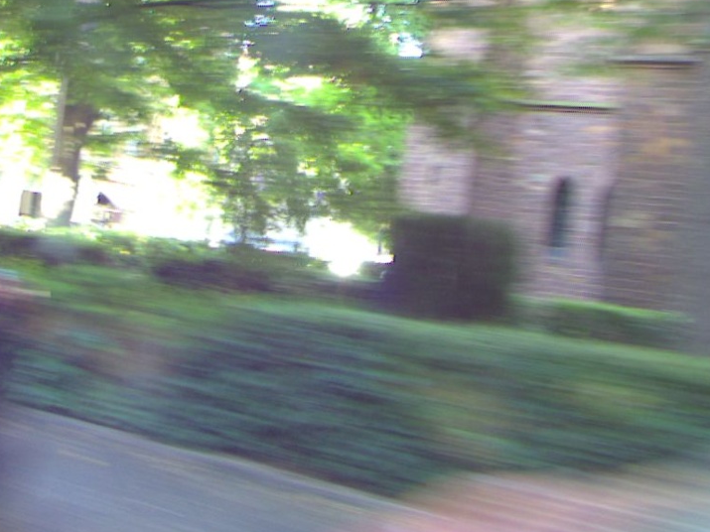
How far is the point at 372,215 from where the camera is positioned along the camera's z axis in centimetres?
1084

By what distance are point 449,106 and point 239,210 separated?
2.17 metres

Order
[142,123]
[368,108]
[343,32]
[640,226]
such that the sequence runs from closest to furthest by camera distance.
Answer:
[343,32], [368,108], [142,123], [640,226]

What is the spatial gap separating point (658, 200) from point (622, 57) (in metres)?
10.4

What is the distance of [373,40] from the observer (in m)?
8.86

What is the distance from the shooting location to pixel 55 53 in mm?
6517

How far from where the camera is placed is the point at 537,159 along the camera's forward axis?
22.7 meters

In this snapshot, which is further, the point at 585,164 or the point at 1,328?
the point at 585,164

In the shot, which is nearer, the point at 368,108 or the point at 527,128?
the point at 368,108

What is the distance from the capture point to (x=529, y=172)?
22.7 meters

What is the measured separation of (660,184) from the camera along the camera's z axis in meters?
17.1

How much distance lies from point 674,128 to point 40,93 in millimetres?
17593

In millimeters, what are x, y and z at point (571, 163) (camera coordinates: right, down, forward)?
(4559, -2163, 22406)

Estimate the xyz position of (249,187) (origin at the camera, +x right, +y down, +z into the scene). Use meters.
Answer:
(-0.92, -0.66, 8.46)

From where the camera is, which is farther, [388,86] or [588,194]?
[588,194]

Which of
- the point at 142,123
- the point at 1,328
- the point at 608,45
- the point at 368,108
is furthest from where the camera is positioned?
the point at 142,123

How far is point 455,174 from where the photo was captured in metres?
22.1

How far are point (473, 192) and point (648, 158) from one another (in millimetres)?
5633

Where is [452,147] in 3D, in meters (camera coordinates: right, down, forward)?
(1.00, -1.23, 10.89)

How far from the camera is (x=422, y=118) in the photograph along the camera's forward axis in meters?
9.63

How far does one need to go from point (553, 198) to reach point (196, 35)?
10.8 meters

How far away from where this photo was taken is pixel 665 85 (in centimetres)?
1713

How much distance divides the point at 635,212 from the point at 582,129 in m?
5.50
